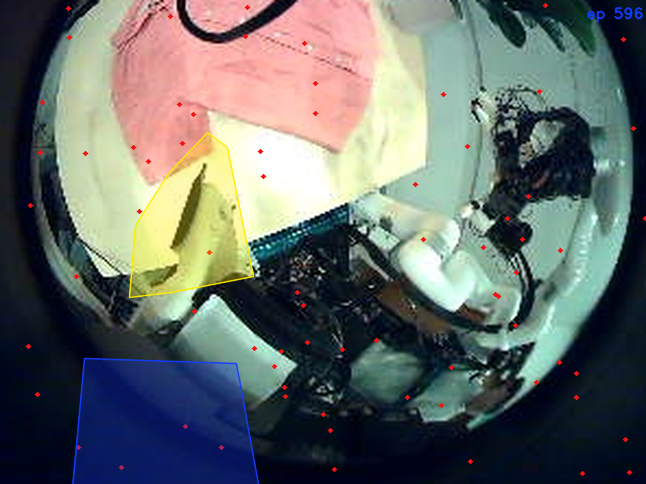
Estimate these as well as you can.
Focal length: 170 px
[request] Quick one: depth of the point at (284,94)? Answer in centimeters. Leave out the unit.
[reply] 22.2
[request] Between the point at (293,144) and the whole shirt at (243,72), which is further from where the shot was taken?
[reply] point at (293,144)
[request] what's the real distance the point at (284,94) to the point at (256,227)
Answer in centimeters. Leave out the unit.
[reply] 29.5
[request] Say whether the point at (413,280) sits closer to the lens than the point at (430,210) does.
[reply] yes
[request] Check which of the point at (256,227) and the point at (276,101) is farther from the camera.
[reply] point at (256,227)
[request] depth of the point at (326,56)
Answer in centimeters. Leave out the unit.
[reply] 19.1
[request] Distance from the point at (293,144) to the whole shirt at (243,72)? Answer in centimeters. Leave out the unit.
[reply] 17.7
